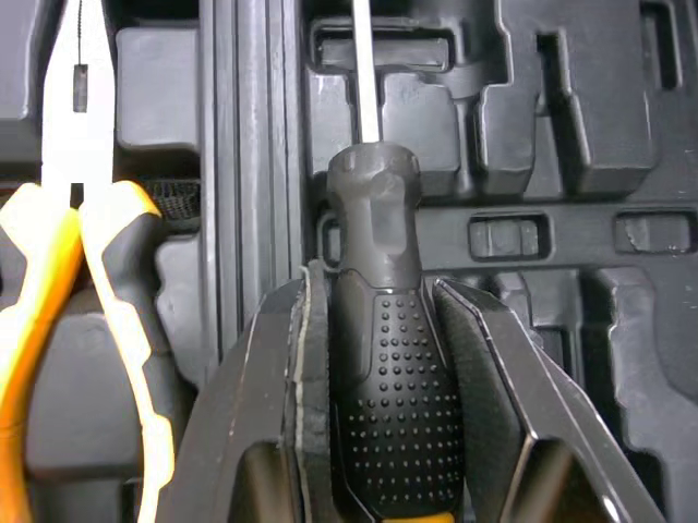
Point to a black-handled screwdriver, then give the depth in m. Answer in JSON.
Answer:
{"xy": [382, 371], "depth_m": 0.075}

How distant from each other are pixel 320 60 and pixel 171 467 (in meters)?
0.11

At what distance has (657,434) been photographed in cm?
11.0

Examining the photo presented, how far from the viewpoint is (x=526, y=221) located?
0.12 meters

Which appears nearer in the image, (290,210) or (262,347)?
(262,347)

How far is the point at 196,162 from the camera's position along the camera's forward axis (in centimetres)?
11.6

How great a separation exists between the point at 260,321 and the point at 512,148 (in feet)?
0.28

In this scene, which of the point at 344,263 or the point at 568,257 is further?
the point at 568,257

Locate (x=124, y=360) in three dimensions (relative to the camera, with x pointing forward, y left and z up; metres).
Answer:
(0.105, 0.055, -0.024)

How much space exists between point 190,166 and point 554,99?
103 mm

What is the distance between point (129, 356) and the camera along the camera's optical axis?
105mm

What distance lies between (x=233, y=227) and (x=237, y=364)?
53mm

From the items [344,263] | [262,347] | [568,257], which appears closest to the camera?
[262,347]

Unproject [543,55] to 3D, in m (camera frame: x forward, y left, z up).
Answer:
(0.121, -0.055, 0.058)

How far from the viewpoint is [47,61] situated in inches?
4.57

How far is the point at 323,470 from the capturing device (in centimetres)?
5.6

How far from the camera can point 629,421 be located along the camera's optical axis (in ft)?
0.36

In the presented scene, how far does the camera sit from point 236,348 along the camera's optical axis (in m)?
0.07
